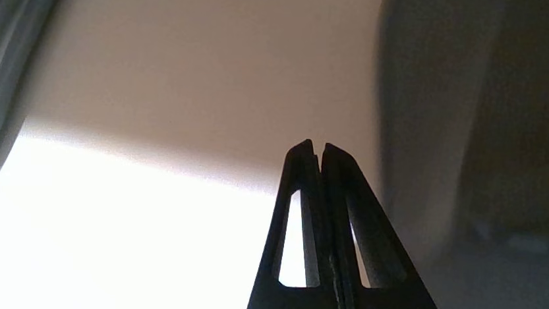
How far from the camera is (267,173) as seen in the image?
0.178m

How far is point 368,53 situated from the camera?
0.176m

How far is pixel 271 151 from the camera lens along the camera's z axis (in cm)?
17.9

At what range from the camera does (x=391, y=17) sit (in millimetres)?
178

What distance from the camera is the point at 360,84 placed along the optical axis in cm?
17.6
